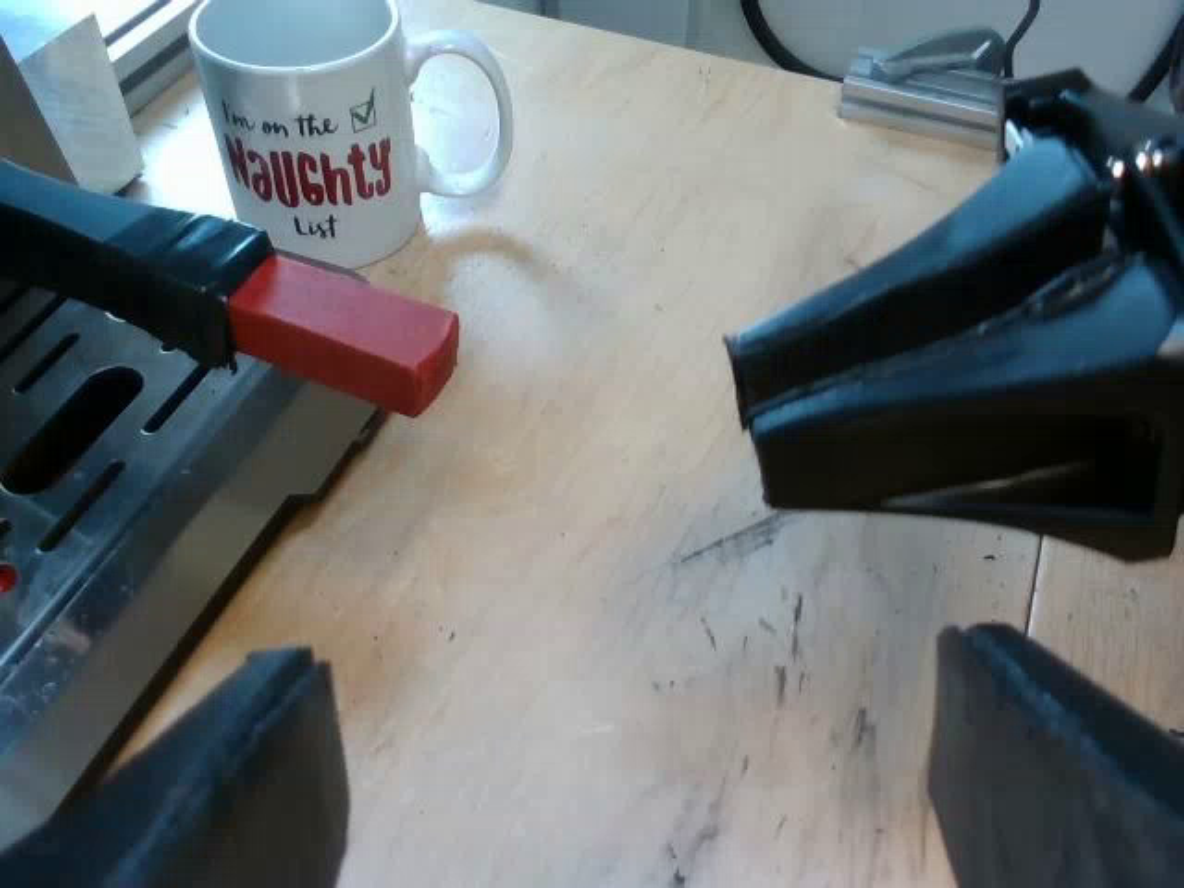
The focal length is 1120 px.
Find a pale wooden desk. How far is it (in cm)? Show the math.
Pixel: (555, 500)
Edge pixels: (381, 432), (1025, 604)
Size in the image = √((1025 - 381)² + (604 - 432)²) = 667 px
True size ≈ 23.9 cm
Depth = focal length · true size / size in the image = 1120 · 23.9 / 667 = 40.1 cm
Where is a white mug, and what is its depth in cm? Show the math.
Pixel: (306, 130)
Edge pixels: (215, 135), (511, 135)
Size in the image = 511 - 215 = 296 px
True size ≈ 12.1 cm
Depth = focal length · true size / size in the image = 1120 · 12.1 / 296 = 45.8 cm
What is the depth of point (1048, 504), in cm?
20.5
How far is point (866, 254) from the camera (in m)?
0.509
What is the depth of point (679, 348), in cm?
46.3
